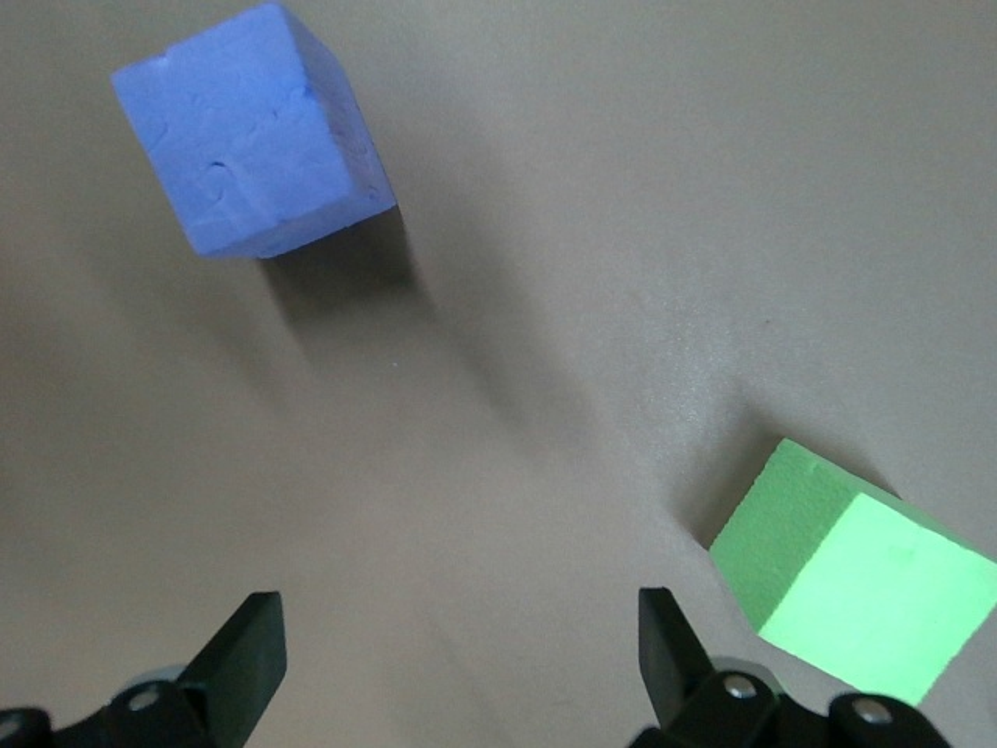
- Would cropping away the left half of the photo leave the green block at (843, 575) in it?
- yes
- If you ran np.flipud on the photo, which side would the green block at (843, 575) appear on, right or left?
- right
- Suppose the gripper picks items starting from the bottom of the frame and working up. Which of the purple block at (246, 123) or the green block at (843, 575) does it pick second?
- the purple block
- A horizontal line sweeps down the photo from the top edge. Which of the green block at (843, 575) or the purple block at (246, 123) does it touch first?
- the purple block
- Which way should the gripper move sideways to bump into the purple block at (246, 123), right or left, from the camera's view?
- left
